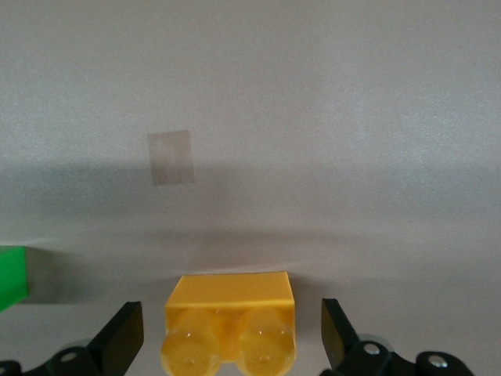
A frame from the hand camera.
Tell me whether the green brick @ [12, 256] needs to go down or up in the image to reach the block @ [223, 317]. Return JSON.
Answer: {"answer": "down"}
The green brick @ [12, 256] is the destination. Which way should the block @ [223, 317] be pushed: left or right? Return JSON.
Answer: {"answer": "left"}
